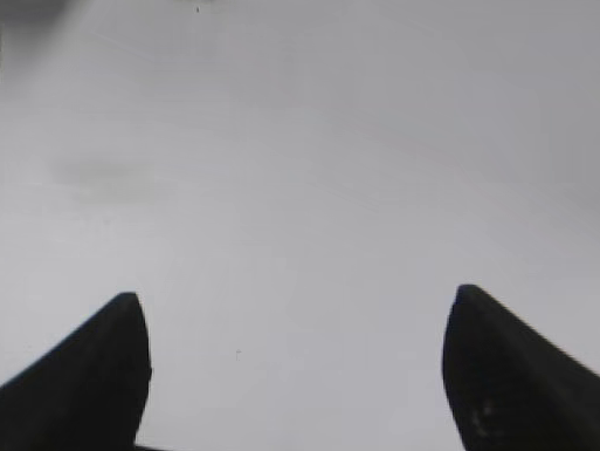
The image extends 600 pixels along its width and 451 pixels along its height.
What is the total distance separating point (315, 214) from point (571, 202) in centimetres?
17.5

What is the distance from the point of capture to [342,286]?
33.8cm

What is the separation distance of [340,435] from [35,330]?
0.17m

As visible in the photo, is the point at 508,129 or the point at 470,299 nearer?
the point at 470,299

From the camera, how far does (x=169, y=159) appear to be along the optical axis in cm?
35.3

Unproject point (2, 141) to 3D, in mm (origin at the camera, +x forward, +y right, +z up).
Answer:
(342, -175, 50)

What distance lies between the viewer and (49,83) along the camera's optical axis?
360mm

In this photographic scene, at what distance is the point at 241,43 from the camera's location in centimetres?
39.2

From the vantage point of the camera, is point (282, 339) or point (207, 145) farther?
point (207, 145)

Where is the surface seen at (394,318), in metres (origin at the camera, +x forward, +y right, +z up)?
(0.335, 0.055, -0.054)

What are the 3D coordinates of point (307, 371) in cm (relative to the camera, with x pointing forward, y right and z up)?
(31.6, 0.4, -8.0)

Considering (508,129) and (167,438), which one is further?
(508,129)

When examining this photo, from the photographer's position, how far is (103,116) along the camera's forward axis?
35.7 cm

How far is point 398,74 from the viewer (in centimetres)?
40.3

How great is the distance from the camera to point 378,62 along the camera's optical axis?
0.40 meters

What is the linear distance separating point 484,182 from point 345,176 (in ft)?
0.31

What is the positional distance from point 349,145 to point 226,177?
84mm

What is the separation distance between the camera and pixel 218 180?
1.156ft

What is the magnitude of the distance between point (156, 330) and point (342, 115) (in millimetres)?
182

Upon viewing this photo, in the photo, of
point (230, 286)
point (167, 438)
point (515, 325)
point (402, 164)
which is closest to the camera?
point (515, 325)

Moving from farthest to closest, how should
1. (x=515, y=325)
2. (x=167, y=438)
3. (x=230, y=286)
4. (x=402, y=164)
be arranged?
(x=402, y=164), (x=230, y=286), (x=167, y=438), (x=515, y=325)

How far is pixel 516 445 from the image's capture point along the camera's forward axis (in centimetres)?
9.0

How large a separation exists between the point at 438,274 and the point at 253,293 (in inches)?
4.47
